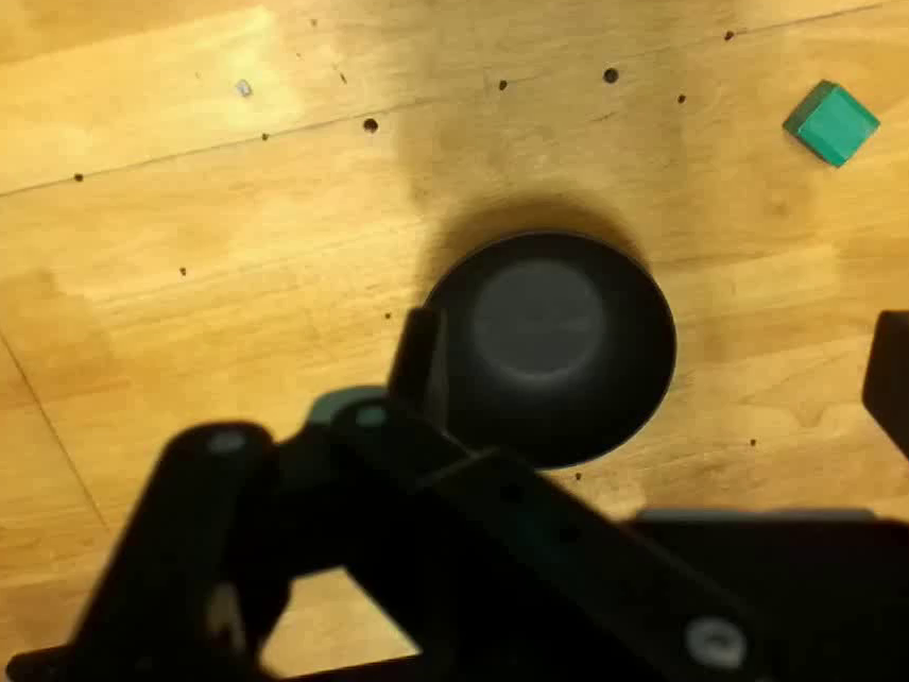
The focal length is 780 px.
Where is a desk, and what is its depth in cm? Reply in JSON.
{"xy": [104, 342], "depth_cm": 49.7}
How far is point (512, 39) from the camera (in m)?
0.441
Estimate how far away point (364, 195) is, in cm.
46.9
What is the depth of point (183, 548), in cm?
8.6
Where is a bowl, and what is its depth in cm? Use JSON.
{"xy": [554, 347], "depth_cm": 50.3}
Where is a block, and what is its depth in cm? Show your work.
Pixel: (832, 124)
Edge pixels: (803, 99), (858, 149)
Apparent span = sqrt((858 - 803)**2 + (149 - 99)**2) = 74 px
True span ~ 4.3 cm
Depth = focal length * true span / apparent span = 780 * 4.3 / 74 = 45.3 cm
